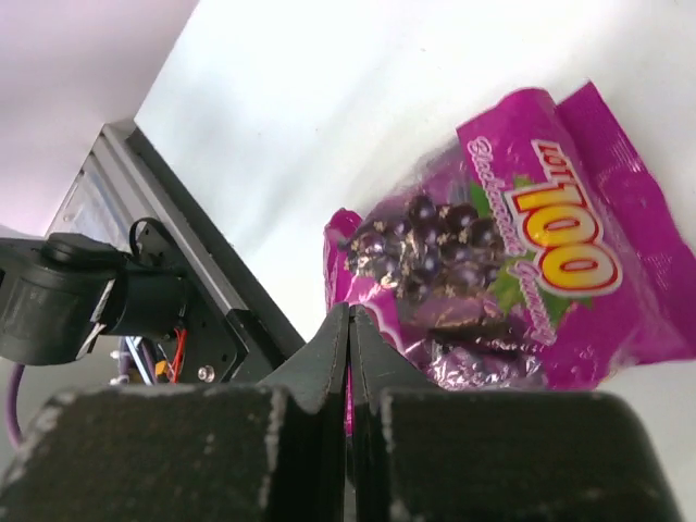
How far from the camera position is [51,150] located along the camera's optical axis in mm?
538

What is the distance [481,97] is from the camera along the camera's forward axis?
10.57 inches

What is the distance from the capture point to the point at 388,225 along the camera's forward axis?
0.649 ft

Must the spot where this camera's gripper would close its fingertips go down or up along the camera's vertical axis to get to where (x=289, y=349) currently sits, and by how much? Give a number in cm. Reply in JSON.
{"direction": "down", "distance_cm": 5.2}

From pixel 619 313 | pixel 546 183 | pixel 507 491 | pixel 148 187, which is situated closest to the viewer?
pixel 507 491

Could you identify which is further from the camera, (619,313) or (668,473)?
(668,473)

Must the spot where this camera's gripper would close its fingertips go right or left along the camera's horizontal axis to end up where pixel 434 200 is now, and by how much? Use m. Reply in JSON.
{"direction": "right", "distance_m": 0.039}

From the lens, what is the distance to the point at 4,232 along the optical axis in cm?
56.2

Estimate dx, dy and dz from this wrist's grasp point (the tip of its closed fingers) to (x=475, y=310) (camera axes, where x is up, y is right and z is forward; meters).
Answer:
(-0.004, 0.052, 0.026)

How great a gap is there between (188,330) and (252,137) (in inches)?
7.17

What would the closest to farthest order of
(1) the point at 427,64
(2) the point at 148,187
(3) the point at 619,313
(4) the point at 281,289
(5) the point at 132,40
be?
(3) the point at 619,313 < (1) the point at 427,64 < (4) the point at 281,289 < (2) the point at 148,187 < (5) the point at 132,40

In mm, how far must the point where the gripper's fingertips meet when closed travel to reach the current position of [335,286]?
60

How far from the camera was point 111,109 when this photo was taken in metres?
0.551

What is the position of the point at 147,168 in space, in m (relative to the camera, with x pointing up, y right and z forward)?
(0.108, -0.240, 0.494)

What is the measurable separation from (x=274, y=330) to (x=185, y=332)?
89 millimetres

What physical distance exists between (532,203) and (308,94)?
0.798 feet

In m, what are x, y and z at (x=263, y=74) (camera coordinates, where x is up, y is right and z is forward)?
(0.174, -0.083, 0.397)

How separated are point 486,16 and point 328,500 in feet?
0.995

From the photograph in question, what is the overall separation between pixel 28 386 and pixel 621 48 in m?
0.620

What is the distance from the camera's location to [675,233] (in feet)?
0.640

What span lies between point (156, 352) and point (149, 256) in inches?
3.74

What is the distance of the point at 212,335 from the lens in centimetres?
34.9

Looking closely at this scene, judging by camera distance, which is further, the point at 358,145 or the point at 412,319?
the point at 358,145

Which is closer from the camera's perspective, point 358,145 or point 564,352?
point 564,352

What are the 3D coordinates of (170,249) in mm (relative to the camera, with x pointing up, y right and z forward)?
(10, -173, 400)

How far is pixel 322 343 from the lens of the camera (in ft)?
0.337

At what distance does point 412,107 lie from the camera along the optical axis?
296mm
